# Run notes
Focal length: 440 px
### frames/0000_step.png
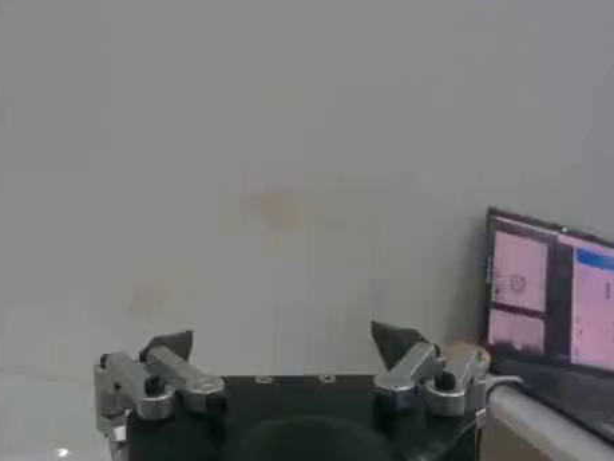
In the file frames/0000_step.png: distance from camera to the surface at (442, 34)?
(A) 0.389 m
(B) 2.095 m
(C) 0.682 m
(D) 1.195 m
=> (C)
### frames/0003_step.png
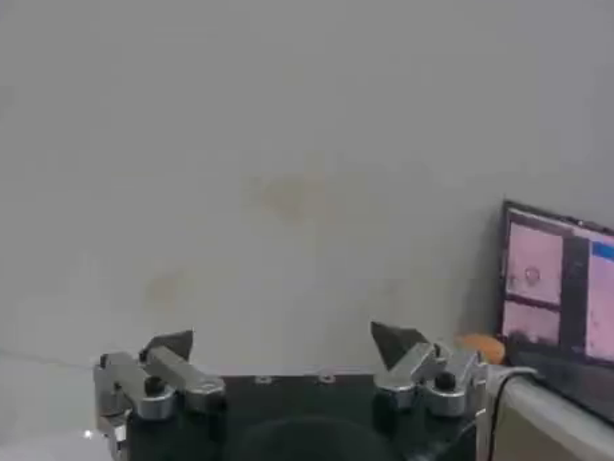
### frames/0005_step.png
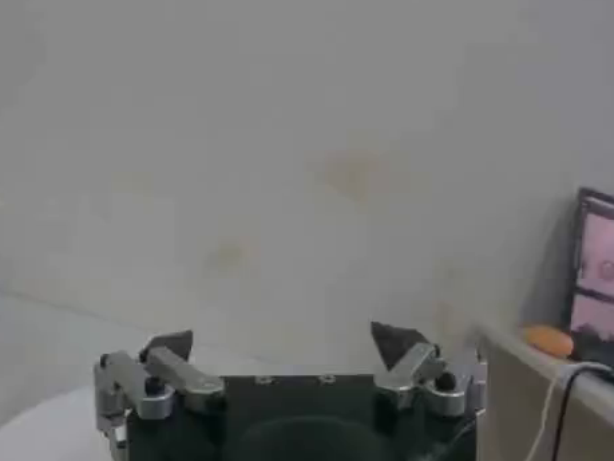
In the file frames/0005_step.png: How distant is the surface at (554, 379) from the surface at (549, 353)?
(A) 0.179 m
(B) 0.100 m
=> (B)
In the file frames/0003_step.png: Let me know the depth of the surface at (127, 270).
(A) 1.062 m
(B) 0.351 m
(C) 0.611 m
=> (C)
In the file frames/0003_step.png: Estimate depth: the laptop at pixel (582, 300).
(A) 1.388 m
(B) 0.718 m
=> (B)
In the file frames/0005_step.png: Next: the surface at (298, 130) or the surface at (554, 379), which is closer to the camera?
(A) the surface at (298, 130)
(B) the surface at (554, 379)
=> (B)
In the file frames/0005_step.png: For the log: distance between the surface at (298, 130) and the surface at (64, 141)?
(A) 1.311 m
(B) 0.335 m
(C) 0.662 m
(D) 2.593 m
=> (B)
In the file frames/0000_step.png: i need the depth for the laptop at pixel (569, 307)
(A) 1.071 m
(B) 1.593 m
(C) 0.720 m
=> (C)
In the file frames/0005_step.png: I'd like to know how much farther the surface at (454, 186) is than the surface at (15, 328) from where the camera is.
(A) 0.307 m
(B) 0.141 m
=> (B)
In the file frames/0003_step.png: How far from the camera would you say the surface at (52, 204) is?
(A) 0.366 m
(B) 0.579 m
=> (B)
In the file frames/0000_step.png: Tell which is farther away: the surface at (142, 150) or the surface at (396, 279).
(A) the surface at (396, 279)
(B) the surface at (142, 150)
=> (A)
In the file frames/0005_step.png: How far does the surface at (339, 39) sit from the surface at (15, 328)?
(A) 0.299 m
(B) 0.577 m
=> (B)
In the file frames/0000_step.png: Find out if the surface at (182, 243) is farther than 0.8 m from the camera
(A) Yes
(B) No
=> (B)
